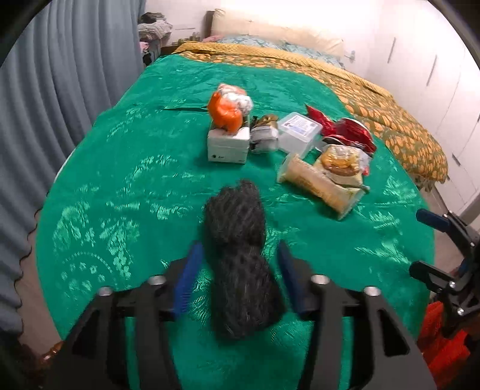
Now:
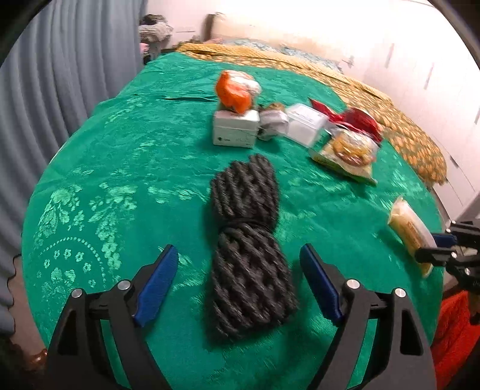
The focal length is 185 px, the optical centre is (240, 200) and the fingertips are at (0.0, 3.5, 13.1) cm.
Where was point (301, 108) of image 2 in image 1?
[295, 118]
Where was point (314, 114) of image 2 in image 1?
[307, 124]
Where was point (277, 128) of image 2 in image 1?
[268, 144]
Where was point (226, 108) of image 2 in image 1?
[218, 127]
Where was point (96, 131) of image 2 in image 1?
[98, 145]
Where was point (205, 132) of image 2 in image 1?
[201, 147]
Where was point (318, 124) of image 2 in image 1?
[310, 136]
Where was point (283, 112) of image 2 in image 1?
[274, 128]
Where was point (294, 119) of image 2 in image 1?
[286, 132]
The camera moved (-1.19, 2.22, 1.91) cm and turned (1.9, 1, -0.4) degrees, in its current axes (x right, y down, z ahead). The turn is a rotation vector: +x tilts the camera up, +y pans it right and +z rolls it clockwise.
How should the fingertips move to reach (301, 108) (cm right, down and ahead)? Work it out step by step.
Match in image 1: (295, 118)
Lens distortion: too large to triangulate
Depth by eye ≈ 25.4 cm
Right of the camera ≈ 9.8 cm
Down from the camera ≈ -14.6 cm
Offset = (right, down, depth) − fingertips = (9.8, -14.6, 25.4) − (0.0, 3.5, 13.1) = (9.8, -18.1, 12.3) cm
Would the fingertips close on that exact spot? no
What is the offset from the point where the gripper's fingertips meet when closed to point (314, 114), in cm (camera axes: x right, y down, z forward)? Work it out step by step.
Match in image 1: (307, 124)
Lens distortion: too large to triangulate
Depth by eye ≈ 24.7 cm
Right of the camera ≈ 11.5 cm
Down from the camera ≈ -13.4 cm
Offset = (right, down, depth) − fingertips = (11.5, -13.4, 24.7) − (0.0, 3.5, 13.1) = (11.5, -16.9, 11.6) cm
Would the fingertips close on that exact spot? no
